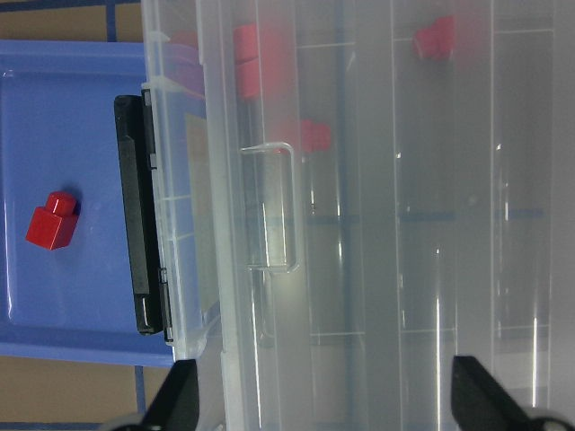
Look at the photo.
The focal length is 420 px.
Where is the red block at (52, 224) relative to my fingertips, in my own frame?
Answer: In gripper coordinates, the offset from the fingertips to the red block at (52, 224) is 25.9 centimetres to the left, 1.9 centimetres up and 27.0 centimetres forward.
